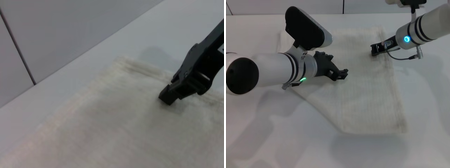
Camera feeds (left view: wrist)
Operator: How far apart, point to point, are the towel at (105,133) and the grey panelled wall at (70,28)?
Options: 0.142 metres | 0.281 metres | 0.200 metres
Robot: 0.200 metres
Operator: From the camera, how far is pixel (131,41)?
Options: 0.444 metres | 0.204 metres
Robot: 0.444 metres
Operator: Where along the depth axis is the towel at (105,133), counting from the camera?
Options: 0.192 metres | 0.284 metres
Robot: 0.284 metres
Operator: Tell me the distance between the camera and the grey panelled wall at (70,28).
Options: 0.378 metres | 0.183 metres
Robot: 0.378 metres
